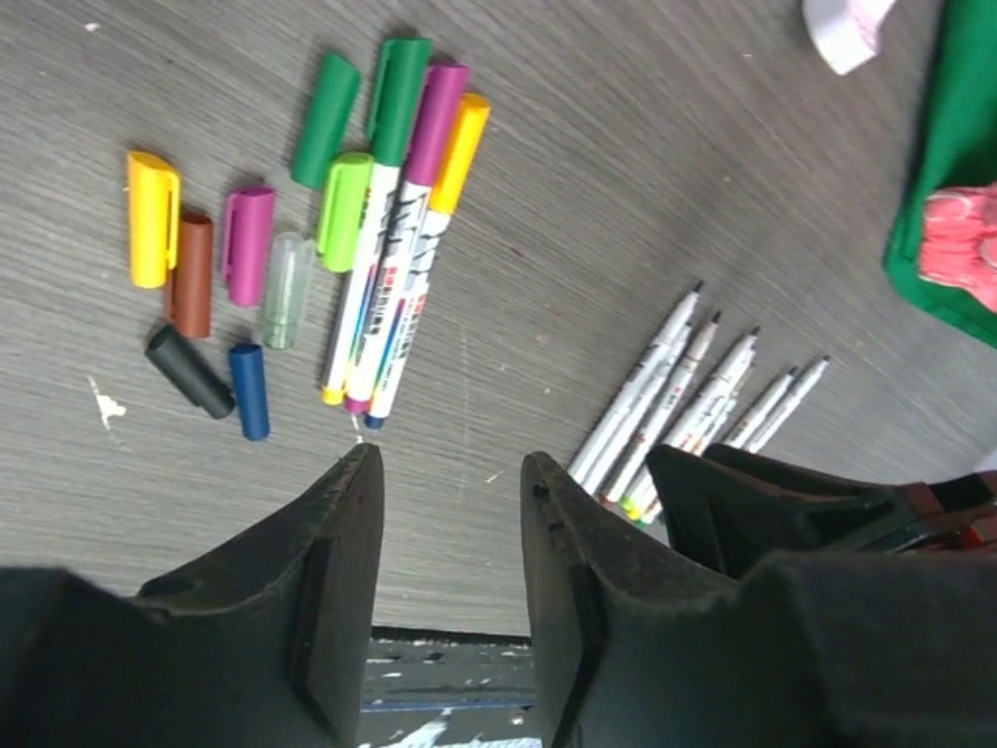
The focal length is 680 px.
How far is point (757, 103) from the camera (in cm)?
29.6
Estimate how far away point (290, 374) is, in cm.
27.1
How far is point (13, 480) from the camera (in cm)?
24.5
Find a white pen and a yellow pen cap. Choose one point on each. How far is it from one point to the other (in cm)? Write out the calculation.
White pen: at (676, 320), depth ≈ 34.4 cm
Yellow pen cap: at (155, 178), depth ≈ 19.9 cm
Offset in the image plane ≈ 20.4 cm
Depth offset = 34.4 - 19.9 = 14.5 cm
Straight-line distance = sqrt(offset in the image plane^2 + depth offset^2) = sqrt(20.4^2 + 14.5^2) = 25.0 cm
